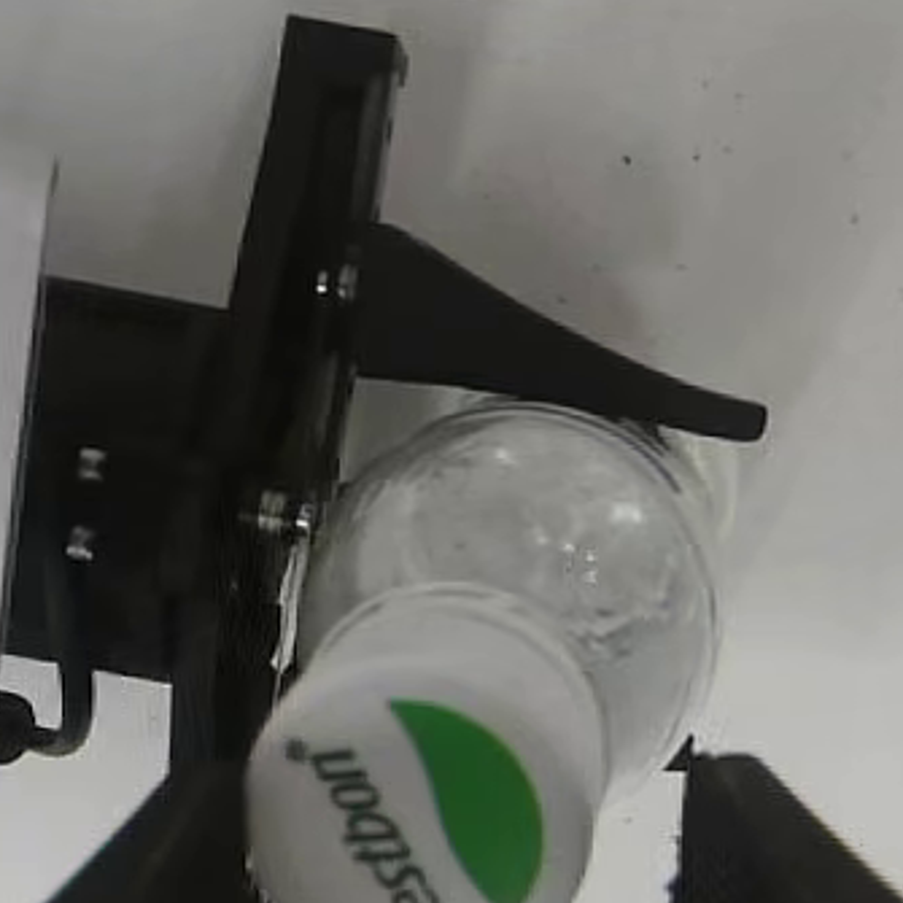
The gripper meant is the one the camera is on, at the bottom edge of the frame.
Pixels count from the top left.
Q1. Please find the distance between the white cap at (x=424, y=823) and the gripper's fingertips. Round it. Tell me briefly.
A1. About 1 centimetre.

